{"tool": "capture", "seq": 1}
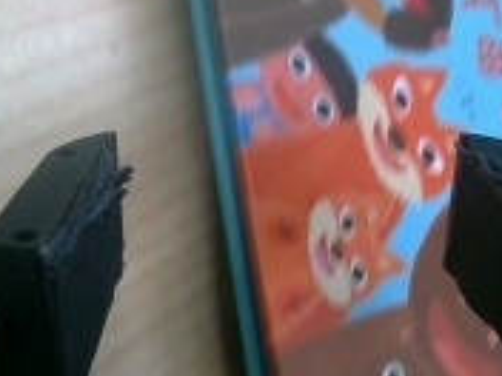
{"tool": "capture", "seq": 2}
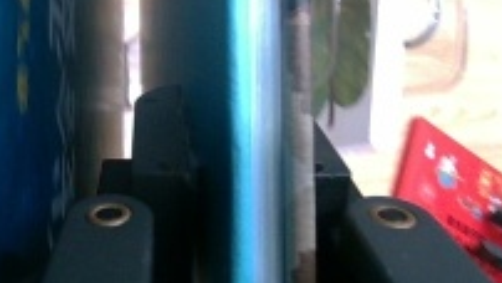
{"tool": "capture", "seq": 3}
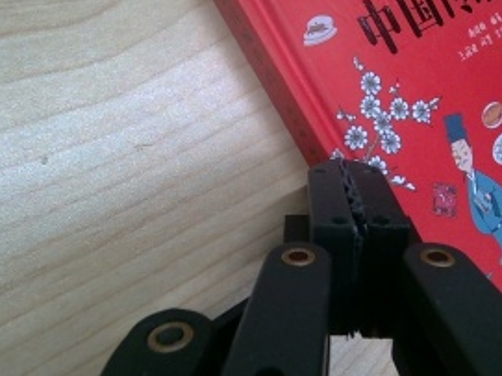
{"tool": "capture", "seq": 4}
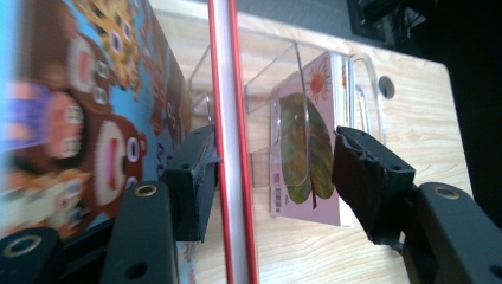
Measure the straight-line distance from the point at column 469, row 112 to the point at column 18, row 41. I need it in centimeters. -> Approximately 158.3 cm.
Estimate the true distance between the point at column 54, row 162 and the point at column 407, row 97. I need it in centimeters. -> Approximately 62.2 cm.
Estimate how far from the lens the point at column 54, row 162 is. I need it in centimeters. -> Approximately 7.1 cm.
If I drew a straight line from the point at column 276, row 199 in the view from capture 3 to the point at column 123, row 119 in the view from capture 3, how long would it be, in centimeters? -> Approximately 4.2 cm.
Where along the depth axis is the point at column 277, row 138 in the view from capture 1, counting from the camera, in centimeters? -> Approximately 10.5 cm.
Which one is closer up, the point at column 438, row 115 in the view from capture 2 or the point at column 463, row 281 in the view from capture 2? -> The point at column 463, row 281 in the view from capture 2.
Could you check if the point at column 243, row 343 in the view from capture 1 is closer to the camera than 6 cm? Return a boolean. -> False
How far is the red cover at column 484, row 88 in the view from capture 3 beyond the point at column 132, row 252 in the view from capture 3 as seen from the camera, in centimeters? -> Approximately 3.5 cm.
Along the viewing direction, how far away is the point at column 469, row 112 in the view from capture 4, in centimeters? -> Approximately 120.5 cm.
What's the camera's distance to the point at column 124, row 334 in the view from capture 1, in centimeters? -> Approximately 11.2 cm.
